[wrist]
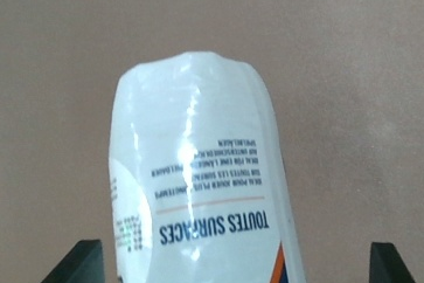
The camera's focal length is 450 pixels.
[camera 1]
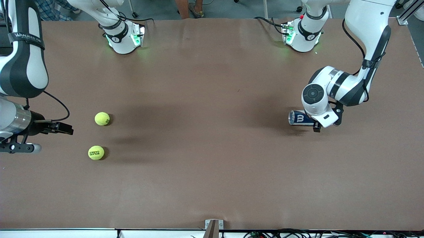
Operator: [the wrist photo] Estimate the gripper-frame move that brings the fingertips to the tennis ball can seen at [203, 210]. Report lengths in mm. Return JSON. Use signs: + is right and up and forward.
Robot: {"right_mm": -10, "up_mm": 26, "forward_mm": -12}
